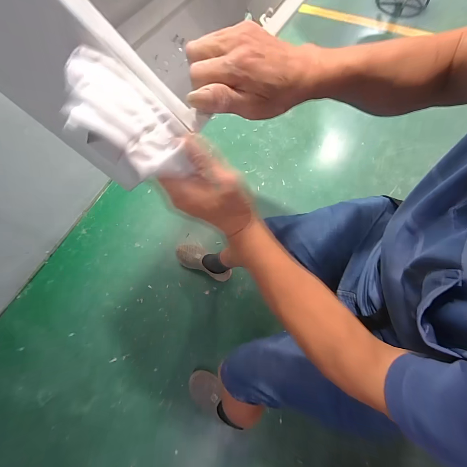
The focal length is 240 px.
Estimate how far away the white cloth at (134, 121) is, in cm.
18.7
